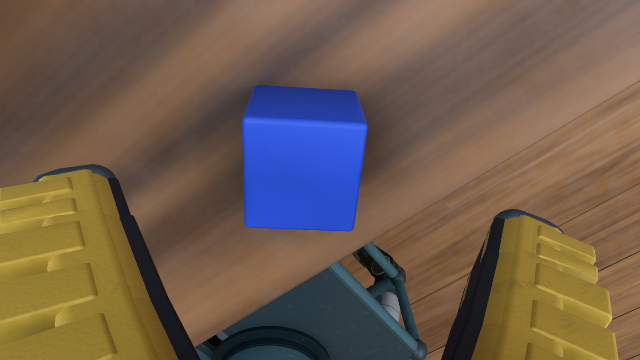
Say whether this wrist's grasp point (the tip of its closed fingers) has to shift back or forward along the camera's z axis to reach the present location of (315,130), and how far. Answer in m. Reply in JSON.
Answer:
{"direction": "forward", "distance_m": 0.022}

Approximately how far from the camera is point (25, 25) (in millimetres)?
156

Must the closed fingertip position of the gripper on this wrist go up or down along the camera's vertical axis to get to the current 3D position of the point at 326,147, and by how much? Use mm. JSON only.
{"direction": "up", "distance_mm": 28}

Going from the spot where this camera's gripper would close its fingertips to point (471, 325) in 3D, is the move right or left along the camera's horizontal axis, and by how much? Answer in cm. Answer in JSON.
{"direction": "right", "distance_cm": 3.2}

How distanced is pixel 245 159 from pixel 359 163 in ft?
0.129

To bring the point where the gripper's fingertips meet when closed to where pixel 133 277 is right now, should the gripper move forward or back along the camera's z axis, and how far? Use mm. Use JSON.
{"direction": "back", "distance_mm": 42}

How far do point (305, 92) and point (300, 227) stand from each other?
0.172ft

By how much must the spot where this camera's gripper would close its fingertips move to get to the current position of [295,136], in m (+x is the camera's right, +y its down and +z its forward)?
(-0.005, -0.032, 0.023)

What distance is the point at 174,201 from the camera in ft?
0.644

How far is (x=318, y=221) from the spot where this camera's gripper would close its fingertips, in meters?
0.041

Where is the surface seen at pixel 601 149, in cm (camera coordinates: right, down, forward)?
(71.7, -7.8, 107.0)

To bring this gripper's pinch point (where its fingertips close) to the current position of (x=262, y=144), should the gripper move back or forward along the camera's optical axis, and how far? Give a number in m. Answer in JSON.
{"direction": "forward", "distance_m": 0.024}

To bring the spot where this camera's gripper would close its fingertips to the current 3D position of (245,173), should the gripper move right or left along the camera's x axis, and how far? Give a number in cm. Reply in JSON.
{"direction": "left", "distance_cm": 2.3}

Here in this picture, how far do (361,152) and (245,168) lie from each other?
4.1 centimetres

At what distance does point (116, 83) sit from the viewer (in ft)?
0.552

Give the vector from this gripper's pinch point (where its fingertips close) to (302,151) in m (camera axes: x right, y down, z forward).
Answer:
(-0.003, -0.027, 0.026)

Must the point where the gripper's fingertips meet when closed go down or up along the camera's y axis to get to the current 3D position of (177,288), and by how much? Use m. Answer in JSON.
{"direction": "down", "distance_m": 0.041}

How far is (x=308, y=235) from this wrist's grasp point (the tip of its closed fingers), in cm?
9.2

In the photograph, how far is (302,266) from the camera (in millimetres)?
218

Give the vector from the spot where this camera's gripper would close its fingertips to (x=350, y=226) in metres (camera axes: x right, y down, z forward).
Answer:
(0.015, 0.001, 0.042)
